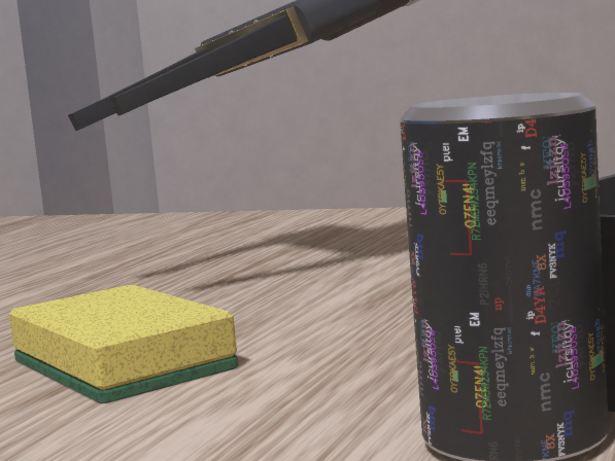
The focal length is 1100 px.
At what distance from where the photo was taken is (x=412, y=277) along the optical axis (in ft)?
1.238

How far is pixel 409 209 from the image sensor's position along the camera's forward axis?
0.371 meters

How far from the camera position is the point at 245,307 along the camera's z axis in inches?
25.24

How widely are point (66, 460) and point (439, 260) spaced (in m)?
0.163

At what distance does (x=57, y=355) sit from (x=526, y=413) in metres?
0.245

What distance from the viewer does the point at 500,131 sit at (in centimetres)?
34.0

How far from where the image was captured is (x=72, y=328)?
0.505 meters

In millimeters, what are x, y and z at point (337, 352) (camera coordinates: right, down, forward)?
(14, 59, 527)

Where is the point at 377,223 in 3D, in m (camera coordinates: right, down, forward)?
(0.058, -0.006, 0.906)

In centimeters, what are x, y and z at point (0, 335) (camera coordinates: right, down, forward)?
(-17.2, 5.9, 62.3)

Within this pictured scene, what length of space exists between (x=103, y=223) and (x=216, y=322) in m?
0.561

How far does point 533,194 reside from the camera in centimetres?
34.3

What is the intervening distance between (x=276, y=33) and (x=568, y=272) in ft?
1.108

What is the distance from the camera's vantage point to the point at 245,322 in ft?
1.980

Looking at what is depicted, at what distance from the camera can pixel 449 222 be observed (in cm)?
35.2

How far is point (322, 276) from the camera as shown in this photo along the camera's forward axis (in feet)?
2.331
